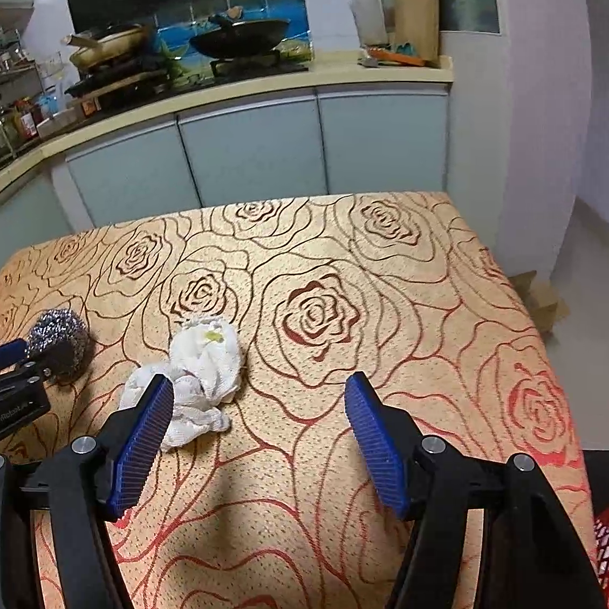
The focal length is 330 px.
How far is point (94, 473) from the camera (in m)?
0.068
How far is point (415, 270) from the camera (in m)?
0.246
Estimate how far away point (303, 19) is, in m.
0.940
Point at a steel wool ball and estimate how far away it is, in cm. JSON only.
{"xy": [60, 335], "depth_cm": 20.9}
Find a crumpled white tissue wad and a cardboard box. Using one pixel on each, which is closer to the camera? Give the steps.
Crumpled white tissue wad: at (203, 370), depth ≈ 18.1 cm
Cardboard box: at (543, 300), depth ≈ 69.0 cm
Compare the depths: 18.1 < 69.0
Closer to the camera: crumpled white tissue wad
